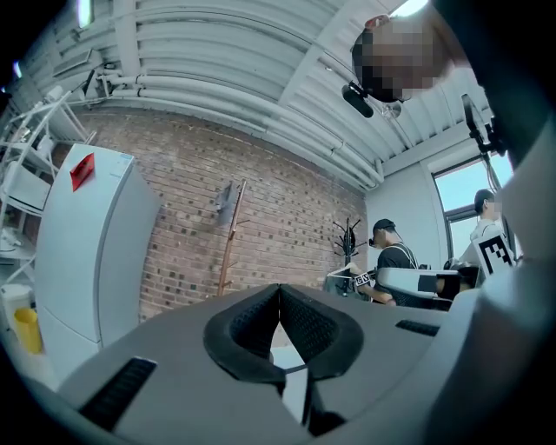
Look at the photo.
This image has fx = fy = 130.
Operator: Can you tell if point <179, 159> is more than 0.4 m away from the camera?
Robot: Yes
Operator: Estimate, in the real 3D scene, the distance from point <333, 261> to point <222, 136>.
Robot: About 1.88 m
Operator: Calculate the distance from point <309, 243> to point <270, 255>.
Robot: About 0.46 m
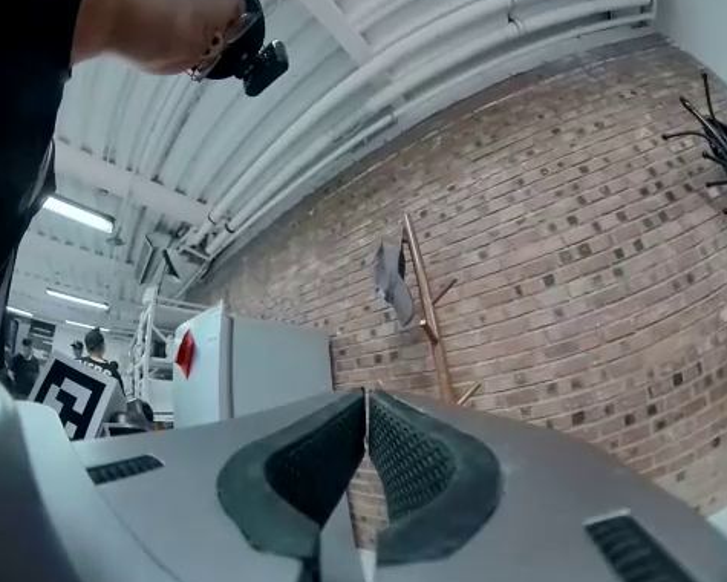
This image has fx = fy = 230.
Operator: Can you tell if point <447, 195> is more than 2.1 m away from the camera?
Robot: No
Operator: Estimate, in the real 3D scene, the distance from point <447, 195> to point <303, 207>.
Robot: About 1.04 m
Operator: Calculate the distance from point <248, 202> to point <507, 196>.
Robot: About 1.60 m
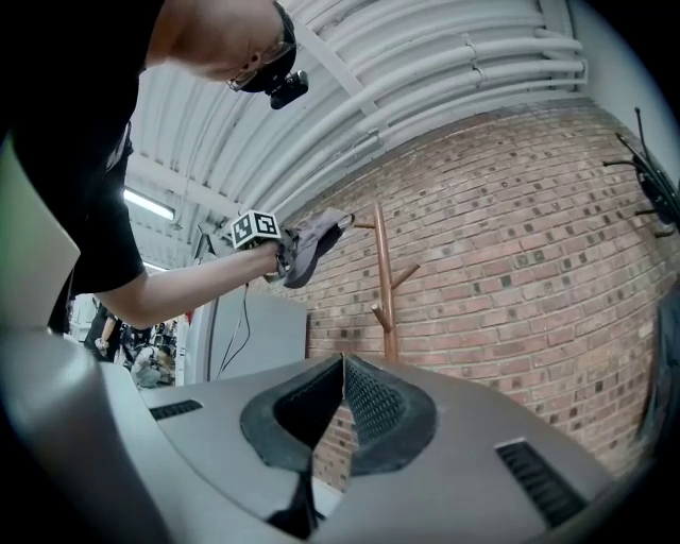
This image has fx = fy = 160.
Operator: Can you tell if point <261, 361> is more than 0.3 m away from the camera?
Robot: Yes
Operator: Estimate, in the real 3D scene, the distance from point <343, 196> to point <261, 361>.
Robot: About 1.17 m
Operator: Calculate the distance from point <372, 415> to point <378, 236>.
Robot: About 0.46 m
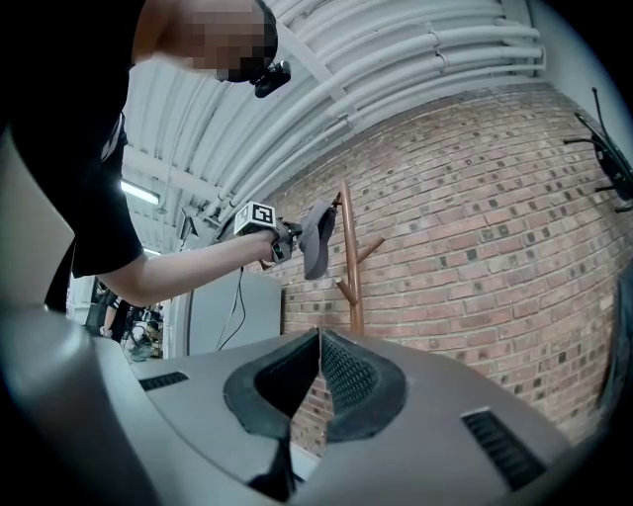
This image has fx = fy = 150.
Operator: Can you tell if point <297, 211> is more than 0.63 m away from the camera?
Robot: Yes
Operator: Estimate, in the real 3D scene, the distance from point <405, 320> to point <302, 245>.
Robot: About 0.47 m
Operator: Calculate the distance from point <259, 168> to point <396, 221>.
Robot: About 1.26 m
